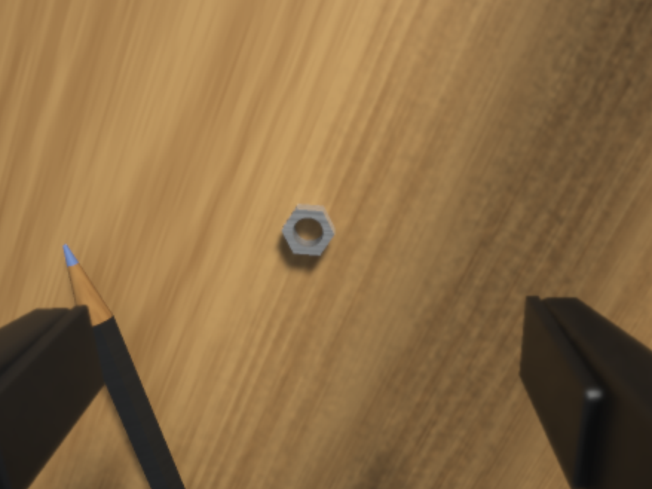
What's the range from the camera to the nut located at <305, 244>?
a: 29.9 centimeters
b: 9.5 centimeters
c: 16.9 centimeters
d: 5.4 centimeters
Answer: c
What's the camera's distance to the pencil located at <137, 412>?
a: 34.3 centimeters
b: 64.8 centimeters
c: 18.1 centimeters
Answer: c
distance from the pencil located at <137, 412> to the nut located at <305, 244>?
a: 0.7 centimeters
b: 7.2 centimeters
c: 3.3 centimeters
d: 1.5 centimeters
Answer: b
